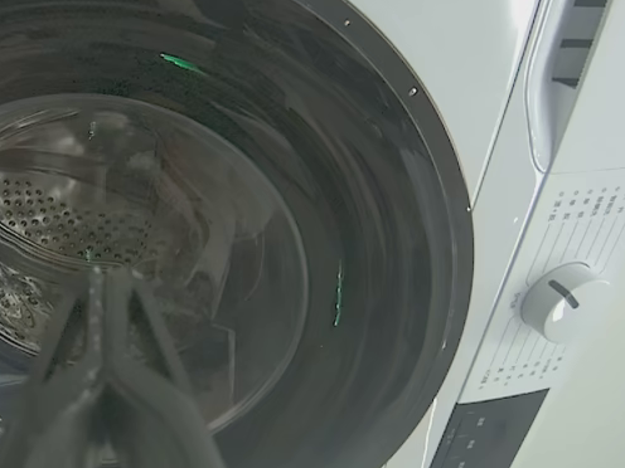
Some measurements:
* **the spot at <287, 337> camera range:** 448 millimetres
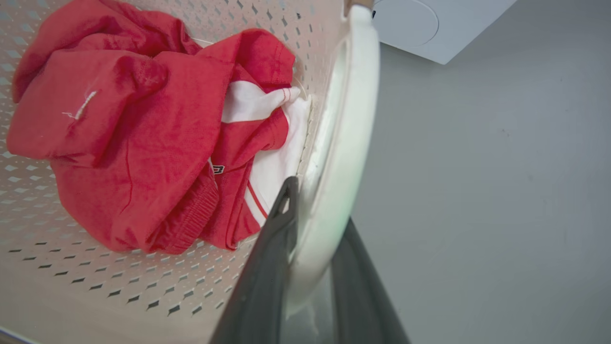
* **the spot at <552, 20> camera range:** 489 millimetres
